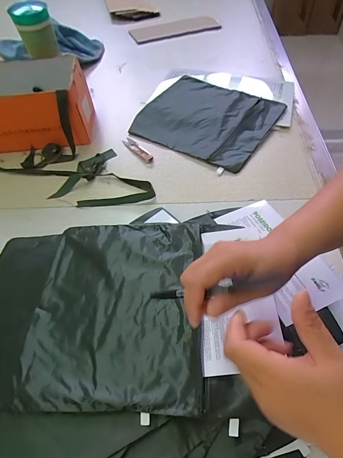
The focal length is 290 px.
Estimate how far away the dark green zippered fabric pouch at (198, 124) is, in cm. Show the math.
Endpoints: (129, 132), (286, 105)
Real span: about 35.9 cm
Span in the image = sqrt((286 - 129)^2 + (132 - 105)^2) = 159 px
Distance from the camera = focal length * real span / span in the image = 290 * 35.9 / 159 = 65.5 cm
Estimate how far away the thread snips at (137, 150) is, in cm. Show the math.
Endpoints: (125, 139), (152, 162)
Real span: about 7.2 cm
Span in the image = sqrt((152 - 125)^2 + (162 - 139)^2) = 35 px
Distance from the camera = focal length * real span / span in the image = 290 * 7.2 / 35 = 59.7 cm
